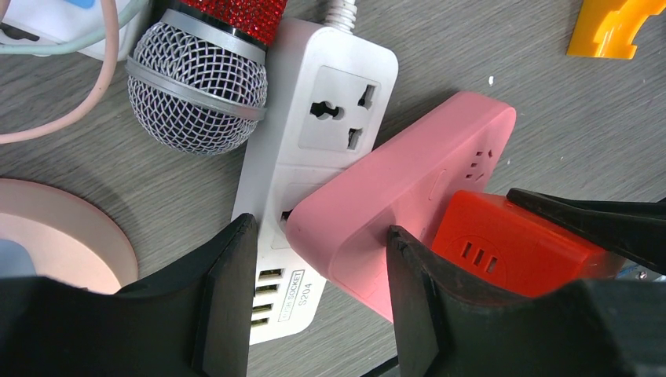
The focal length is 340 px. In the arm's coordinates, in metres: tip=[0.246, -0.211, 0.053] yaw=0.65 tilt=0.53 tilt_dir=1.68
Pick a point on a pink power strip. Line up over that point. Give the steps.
Pink power strip: at (396, 188)
Going straight down, the gripper lands at: (325, 231)
Offset right in the image ≈ 0.027 m
Offset up in the image ≈ 0.022 m
Image right, in the arm's axes = (cos(yaw), sin(yaw)) = (cos(0.65), sin(0.65)) = (0.796, 0.605)
Image up, in the arm's axes = (-sin(yaw), cos(yaw)) = (-0.605, 0.796)
Move = offset right · image right + offset up · image up = 0.027 · (0.796, 0.605) + 0.022 · (-0.605, 0.796) = (0.008, 0.034) m
Goal = tip + move = (0.246, -0.211) + (0.008, 0.034) = (0.254, -0.177) m
Length of the move = √(0.008² + 0.034²) = 0.035 m
Lined up before the move (within 0.02 m)? 0.035 ≥ 0.02, so no
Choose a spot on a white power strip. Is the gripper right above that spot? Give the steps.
White power strip: at (331, 70)
Going straight down, the gripper lands at: (325, 231)
Offset right in the image ≈ 0.002 m
Offset up in the image ≈ 0.067 m
Image right, in the arm's axes = (cos(yaw), sin(yaw)) = (cos(0.65), sin(0.65)) = (0.796, 0.605)
Image up, in the arm's axes = (-sin(yaw), cos(yaw)) = (-0.605, 0.796)
Move = offset right · image right + offset up · image up = 0.002 · (0.796, 0.605) + 0.067 · (-0.605, 0.796) = (-0.039, 0.055) m
Goal = tip + move = (0.246, -0.211) + (-0.039, 0.055) = (0.207, -0.156) m
Length of the move = √((-0.039)² + 0.055²) = 0.067 m
Lined up (within 0.02 m)? 0.067 ≥ 0.02, so no
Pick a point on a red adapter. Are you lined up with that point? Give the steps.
Red adapter: at (505, 243)
Going straight down, the gripper lands at: (325, 231)
Offset right in the image ≈ 0.070 m
Offset up in the image ≈ 0.000 m
Image right, in the arm's axes = (cos(yaw), sin(yaw)) = (cos(0.65), sin(0.65)) = (0.796, 0.605)
Image up, in the arm's axes = (-sin(yaw), cos(yaw)) = (-0.605, 0.796)
Move = offset right · image right + offset up · image up = 0.070 · (0.796, 0.605) + 0.000 · (-0.605, 0.796) = (0.056, 0.042) m
Goal = tip + move = (0.246, -0.211) + (0.056, 0.042) = (0.302, -0.169) m
Length of the move = √(0.056² + 0.042²) = 0.070 m
Lined up (within 0.02 m)? 0.070 ≥ 0.02, so no
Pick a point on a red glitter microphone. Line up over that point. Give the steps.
Red glitter microphone: at (197, 86)
Going straight down, the gripper lands at: (325, 231)
Offset right in the image ≈ -0.043 m
Offset up in the image ≈ 0.064 m
Image right, in the arm's axes = (cos(yaw), sin(yaw)) = (cos(0.65), sin(0.65)) = (0.796, 0.605)
Image up, in the arm's axes = (-sin(yaw), cos(yaw)) = (-0.605, 0.796)
Move = offset right · image right + offset up · image up = -0.043 · (0.796, 0.605) + 0.064 · (-0.605, 0.796) = (-0.073, 0.025) m
Goal = tip + move = (0.246, -0.211) + (-0.073, 0.025) = (0.173, -0.186) m
Length of the move = √((-0.073)² + 0.025²) = 0.077 m
Lined up before the move (within 0.02 m)? 0.077 ≥ 0.02, so no
